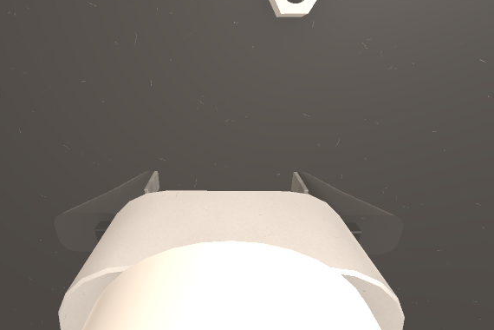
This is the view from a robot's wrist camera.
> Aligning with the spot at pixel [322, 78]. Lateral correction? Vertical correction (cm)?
10 cm right, 5 cm up.
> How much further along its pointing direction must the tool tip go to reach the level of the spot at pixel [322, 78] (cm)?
About 12 cm.
